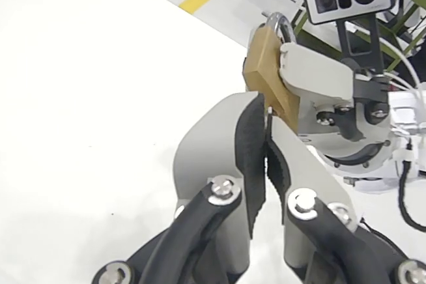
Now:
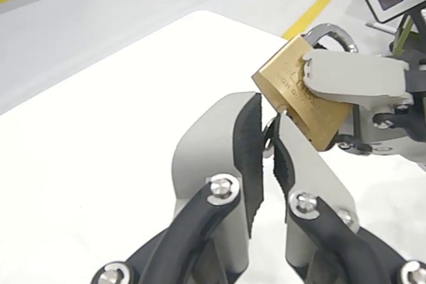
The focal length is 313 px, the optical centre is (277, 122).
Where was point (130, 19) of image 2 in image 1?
out of view
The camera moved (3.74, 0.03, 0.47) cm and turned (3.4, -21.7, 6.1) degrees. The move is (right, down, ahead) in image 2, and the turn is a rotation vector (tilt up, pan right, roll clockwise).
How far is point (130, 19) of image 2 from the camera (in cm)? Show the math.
Same point in image 1: out of view, so can't triangulate
Estimated depth ~ 187.9 cm
